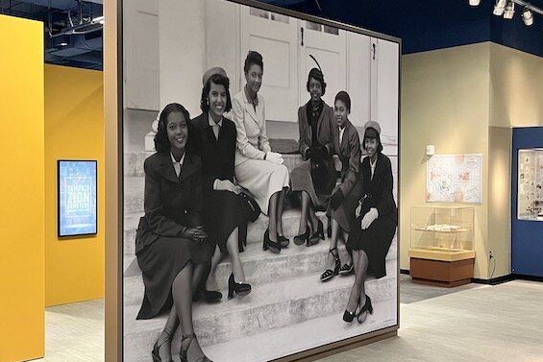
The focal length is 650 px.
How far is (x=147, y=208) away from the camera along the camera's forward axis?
439cm

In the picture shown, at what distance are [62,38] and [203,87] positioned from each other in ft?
37.7

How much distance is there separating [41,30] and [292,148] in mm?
2518

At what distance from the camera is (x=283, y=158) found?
17.7 ft

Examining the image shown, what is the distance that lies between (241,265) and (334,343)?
145 cm

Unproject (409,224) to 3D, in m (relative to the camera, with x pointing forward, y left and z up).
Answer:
(10.75, -2.30, -0.72)

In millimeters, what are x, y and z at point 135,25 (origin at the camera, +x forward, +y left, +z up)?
(4326, 899, 1026)

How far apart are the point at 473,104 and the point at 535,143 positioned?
4.11ft

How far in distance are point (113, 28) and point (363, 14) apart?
7873 mm

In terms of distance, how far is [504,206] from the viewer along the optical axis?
10361 mm

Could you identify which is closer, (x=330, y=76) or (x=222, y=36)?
(x=222, y=36)

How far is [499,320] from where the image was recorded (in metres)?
7.38

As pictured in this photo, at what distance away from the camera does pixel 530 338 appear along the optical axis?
6523 mm

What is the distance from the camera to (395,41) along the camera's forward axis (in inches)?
260

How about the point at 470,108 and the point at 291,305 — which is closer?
the point at 291,305

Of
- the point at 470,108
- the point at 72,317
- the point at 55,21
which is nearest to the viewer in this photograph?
the point at 72,317

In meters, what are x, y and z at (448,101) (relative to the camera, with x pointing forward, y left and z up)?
(10.35, -2.82, 1.27)

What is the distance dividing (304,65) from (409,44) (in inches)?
225

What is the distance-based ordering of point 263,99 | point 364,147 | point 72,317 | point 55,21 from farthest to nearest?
point 55,21 > point 72,317 > point 364,147 > point 263,99

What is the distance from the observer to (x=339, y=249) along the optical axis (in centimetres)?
590

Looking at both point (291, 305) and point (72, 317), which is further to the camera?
point (72, 317)

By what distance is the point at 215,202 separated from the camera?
190 inches

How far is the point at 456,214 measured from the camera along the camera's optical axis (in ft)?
32.6
